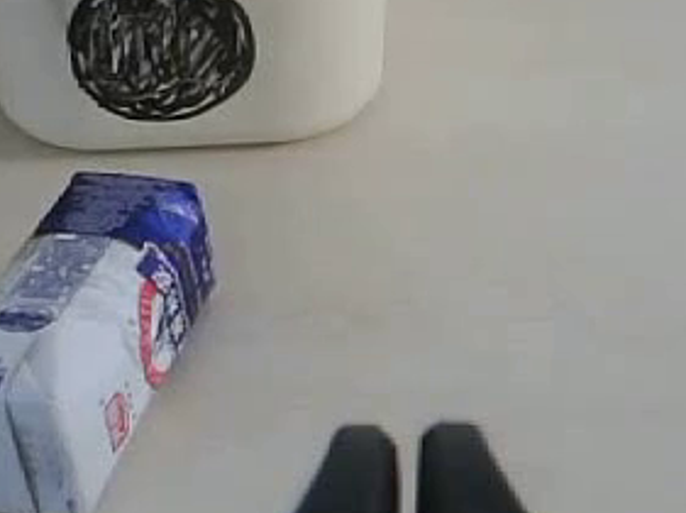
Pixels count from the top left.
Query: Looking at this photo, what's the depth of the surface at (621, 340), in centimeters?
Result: 39.0 centimeters
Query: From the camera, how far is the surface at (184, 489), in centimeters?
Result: 35.0 centimeters
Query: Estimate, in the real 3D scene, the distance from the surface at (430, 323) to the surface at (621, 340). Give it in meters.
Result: 0.063 meters
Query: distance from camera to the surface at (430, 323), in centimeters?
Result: 40.0 centimeters
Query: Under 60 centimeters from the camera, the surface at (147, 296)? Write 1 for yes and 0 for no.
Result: 1
